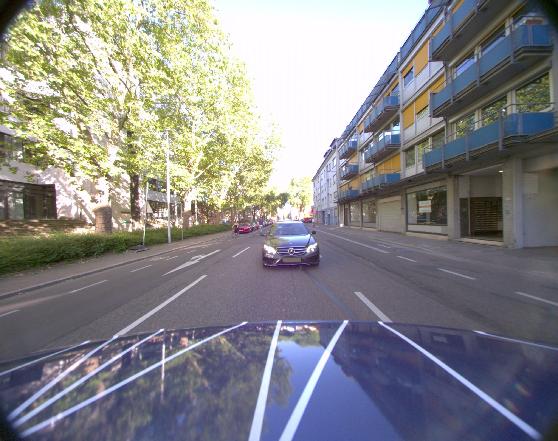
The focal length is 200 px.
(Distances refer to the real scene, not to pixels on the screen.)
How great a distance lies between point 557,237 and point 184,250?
17.6 meters

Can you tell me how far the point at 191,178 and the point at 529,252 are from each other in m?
21.8

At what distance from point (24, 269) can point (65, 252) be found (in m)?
1.19

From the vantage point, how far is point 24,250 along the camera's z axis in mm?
7301

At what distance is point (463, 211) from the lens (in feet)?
32.0

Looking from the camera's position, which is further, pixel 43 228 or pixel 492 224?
pixel 43 228

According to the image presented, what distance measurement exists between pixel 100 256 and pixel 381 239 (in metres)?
16.1

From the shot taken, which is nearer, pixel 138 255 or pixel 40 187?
pixel 138 255

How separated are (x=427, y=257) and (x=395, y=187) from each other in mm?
7598

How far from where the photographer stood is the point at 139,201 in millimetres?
22854

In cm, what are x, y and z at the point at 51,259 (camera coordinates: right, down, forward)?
(-899, 143, 772)

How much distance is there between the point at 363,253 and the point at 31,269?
42.1 ft

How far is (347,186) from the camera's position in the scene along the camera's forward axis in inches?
1035

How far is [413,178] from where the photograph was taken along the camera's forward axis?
11.5 metres

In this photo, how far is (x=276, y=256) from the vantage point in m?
5.72

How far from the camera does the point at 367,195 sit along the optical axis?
19.6 m

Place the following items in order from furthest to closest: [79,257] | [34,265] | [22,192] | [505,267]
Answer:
1. [22,192]
2. [79,257]
3. [34,265]
4. [505,267]

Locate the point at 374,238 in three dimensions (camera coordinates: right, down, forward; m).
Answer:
(6.92, 1.13, 14.36)

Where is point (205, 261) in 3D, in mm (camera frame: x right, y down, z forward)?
(-3342, 1717, 8797)

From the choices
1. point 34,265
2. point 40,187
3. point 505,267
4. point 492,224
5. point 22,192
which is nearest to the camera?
point 505,267

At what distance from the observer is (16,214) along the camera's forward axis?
16.7 meters

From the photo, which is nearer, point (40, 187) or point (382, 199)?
point (382, 199)

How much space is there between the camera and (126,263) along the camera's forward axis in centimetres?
864
